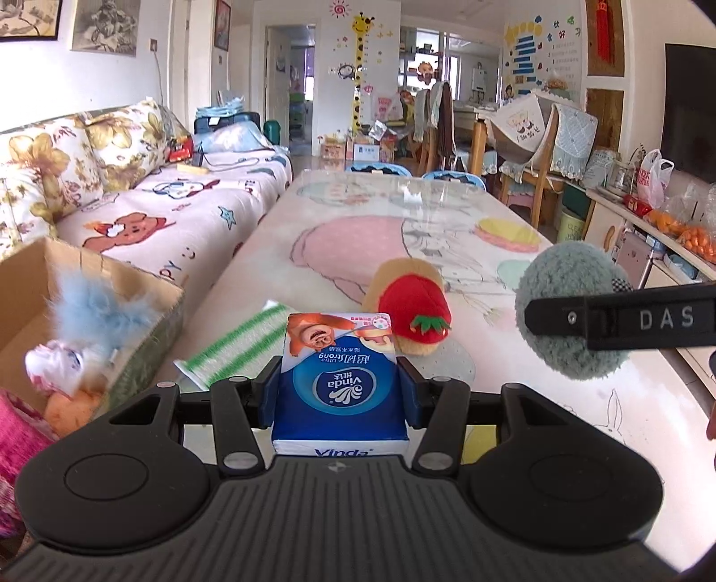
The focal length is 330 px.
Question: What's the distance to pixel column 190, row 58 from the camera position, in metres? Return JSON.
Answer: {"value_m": 2.048}

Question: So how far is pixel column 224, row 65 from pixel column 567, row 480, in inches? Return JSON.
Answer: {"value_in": 137.1}

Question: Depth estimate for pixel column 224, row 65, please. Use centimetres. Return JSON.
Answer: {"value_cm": 255.2}

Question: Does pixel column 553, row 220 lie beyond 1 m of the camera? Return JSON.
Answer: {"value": true}

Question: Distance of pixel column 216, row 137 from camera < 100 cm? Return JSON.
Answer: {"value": false}

